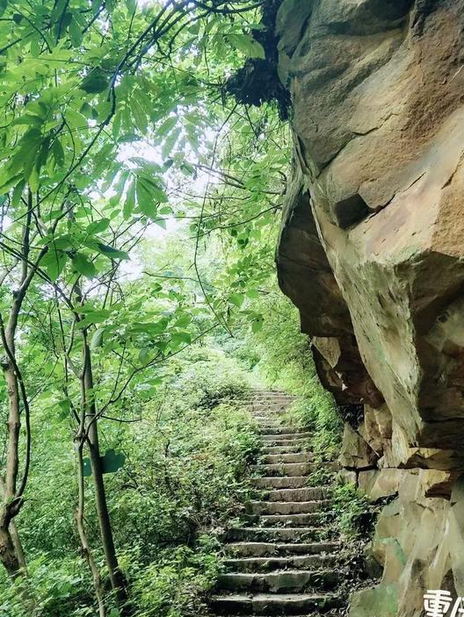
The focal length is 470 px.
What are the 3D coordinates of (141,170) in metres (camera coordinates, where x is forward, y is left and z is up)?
(1.83, 0.34, 0.53)

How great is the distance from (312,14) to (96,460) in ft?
12.4

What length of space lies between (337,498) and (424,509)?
8.28ft

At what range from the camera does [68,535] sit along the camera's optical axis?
6329 mm

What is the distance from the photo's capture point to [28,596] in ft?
11.5

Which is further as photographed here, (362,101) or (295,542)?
(295,542)

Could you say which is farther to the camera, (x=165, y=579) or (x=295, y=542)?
(x=295, y=542)

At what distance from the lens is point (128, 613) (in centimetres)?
426

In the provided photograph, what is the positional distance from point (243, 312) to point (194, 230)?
4.67ft

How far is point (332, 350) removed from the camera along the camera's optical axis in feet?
16.5

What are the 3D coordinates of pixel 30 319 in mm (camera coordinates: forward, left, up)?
(4583, 1927, -103)

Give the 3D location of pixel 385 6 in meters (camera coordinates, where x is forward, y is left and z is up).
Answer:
(2.24, -0.72, 1.43)

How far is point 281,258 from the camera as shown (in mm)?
4162

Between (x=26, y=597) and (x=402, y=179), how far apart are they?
3841mm

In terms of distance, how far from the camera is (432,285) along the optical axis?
1.74 m

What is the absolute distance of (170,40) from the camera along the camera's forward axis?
2655mm

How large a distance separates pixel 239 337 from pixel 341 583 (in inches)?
405

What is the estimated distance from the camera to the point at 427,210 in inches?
68.3

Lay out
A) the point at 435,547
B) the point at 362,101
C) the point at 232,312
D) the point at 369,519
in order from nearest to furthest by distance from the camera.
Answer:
the point at 362,101
the point at 435,547
the point at 232,312
the point at 369,519

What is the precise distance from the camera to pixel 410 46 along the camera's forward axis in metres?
2.13

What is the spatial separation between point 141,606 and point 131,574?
0.65 meters

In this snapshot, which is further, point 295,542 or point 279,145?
point 295,542

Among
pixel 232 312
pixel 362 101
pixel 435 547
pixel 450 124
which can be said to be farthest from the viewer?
pixel 232 312
